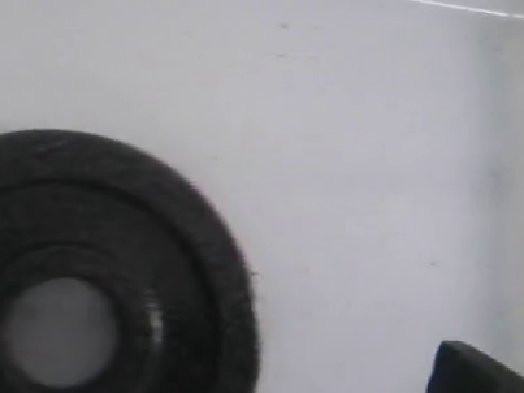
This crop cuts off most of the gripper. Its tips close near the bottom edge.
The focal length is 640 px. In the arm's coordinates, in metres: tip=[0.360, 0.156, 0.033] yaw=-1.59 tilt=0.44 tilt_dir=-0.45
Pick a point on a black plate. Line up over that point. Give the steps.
Black plate: at (50, 341)
Where the gripper would land: (152, 355)
Offset right in the picture ≈ -0.022 m
Offset up in the picture ≈ 0.002 m
Picture right, in the arm's axes = (cos(yaw), sin(yaw)) = (cos(-1.59), sin(-1.59)) = (-0.019, -1.000)
Picture up, in the arm's axes = (-sin(yaw), cos(yaw)) = (1.000, -0.019)
Move = offset right × picture right + offset up × picture up = -0.022 × (-0.019, -1.000) + 0.002 × (1.000, -0.019) = (0.002, 0.022) m
New position = tip + move = (0.360, 0.156) + (0.002, 0.022) = (0.362, 0.178) m
Length of the move = √(0.002² + 0.022²) = 0.022 m
Lined up before moving (within 0.02 m)? 0.022 ≥ 0.02, so no
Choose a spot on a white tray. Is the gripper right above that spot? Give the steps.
White tray: at (347, 120)
Where the gripper would land: (152, 355)
Offset right in the picture ≈ 0.053 m
Offset up in the picture ≈ 0.058 m
Picture right, in the arm's axes = (cos(yaw), sin(yaw)) = (cos(-1.59), sin(-1.59)) = (-0.019, -1.000)
Picture up, in the arm's axes = (-sin(yaw), cos(yaw)) = (1.000, -0.019)
Move = offset right × picture right + offset up × picture up = 0.053 × (-0.019, -1.000) + 0.058 × (1.000, -0.019) = (0.057, -0.054) m
New position = tip + move = (0.360, 0.156) + (0.057, -0.054) = (0.417, 0.102) m
Length of the move = √(0.057² + (-0.054)²) = 0.079 m
Lined up (within 0.02 m)? 0.079 ≥ 0.02, so no
